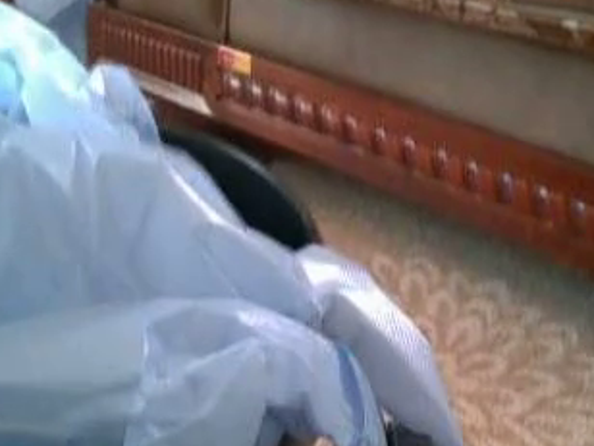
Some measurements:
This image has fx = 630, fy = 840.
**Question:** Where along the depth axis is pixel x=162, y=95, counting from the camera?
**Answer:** Close to 36in.

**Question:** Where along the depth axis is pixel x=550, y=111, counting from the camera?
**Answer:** Close to 25in.

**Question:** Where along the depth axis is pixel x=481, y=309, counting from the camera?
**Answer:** Close to 28in.

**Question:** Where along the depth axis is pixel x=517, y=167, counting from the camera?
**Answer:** Close to 26in.

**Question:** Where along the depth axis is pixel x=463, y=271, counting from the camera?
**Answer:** Close to 30in.

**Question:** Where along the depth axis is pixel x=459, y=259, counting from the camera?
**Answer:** Close to 31in.

